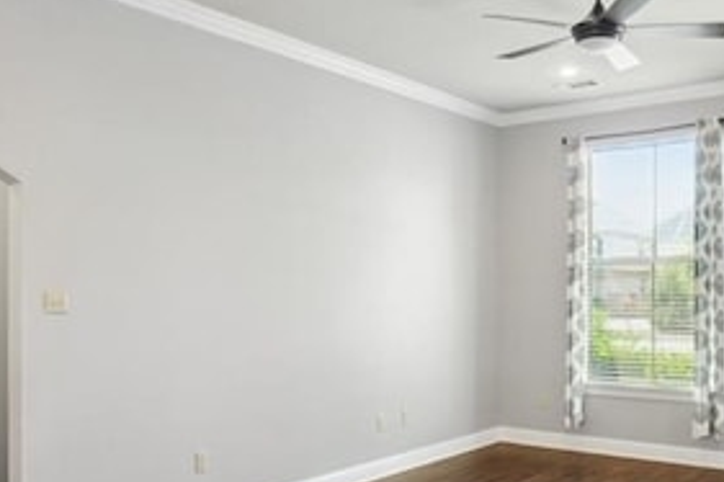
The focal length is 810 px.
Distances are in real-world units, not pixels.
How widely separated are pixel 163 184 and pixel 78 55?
2.63ft

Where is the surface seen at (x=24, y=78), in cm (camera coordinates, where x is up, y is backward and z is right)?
(79, -416, -164)

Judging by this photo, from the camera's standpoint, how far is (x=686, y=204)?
6.45 meters

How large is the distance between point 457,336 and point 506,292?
771mm

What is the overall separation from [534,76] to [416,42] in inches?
47.3

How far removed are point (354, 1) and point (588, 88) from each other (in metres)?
2.67

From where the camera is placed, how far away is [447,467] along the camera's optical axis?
20.9 ft

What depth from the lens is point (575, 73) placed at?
608 centimetres

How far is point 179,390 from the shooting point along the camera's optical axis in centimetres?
472

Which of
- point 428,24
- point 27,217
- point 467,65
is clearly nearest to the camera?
point 27,217

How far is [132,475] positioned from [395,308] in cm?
255

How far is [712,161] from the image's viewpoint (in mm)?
6143

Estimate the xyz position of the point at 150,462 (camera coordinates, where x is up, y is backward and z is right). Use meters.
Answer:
(-1.24, -4.55, -1.16)

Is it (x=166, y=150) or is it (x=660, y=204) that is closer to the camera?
(x=166, y=150)

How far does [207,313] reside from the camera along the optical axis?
4.93 meters

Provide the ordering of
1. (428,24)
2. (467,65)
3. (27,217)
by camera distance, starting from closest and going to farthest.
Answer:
(27,217) → (428,24) → (467,65)

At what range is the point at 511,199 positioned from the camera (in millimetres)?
7475

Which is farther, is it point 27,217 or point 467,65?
point 467,65

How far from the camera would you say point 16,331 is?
161 inches

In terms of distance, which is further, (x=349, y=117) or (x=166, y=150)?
(x=349, y=117)

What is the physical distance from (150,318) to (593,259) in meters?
4.00

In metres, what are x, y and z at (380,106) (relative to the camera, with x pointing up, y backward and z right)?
(1.03, -6.32, 0.16)

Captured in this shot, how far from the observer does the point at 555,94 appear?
677 cm
